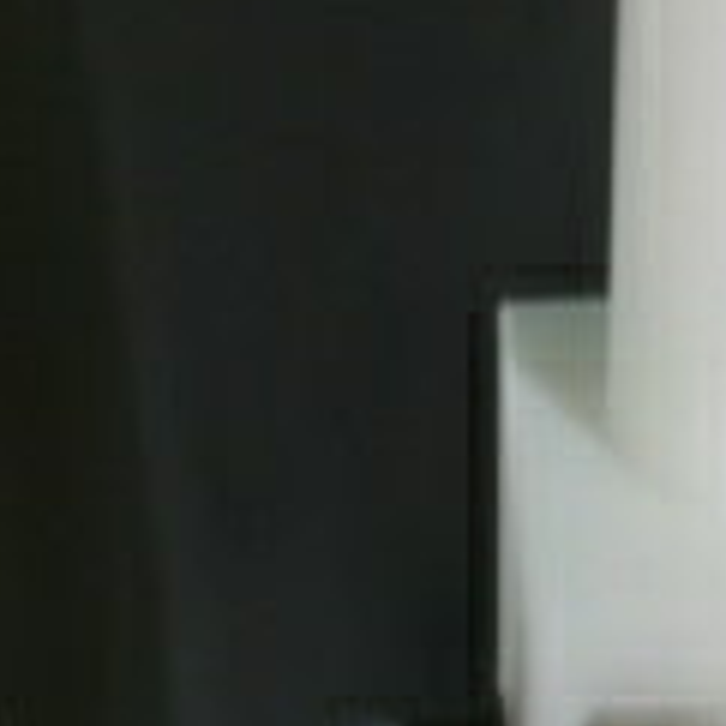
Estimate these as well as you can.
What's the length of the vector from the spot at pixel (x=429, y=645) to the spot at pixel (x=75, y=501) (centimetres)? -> 6.8
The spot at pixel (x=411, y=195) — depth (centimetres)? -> 17.8
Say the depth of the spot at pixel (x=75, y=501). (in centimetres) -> 18.6
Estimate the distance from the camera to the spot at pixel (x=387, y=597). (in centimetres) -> 17.3
